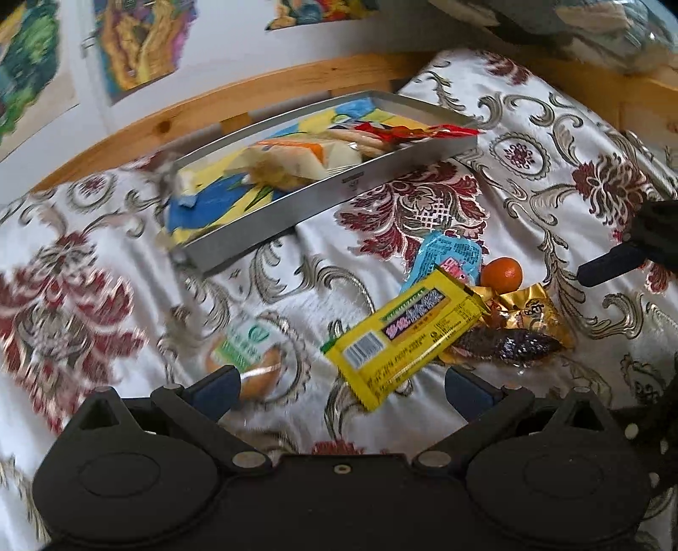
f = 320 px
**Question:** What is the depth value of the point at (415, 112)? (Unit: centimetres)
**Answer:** Roughly 39.6 centimetres from the viewpoint.

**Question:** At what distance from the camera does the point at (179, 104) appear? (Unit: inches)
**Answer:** The camera is 14.0 inches from the point at (179, 104).

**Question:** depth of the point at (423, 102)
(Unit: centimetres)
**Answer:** Looks like 37.4 centimetres.

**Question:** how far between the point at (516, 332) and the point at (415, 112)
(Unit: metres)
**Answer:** It's about 0.351 metres.

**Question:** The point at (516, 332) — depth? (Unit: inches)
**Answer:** It's roughly 7.6 inches from the lens.

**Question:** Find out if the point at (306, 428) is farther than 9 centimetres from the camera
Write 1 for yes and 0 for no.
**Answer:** 1

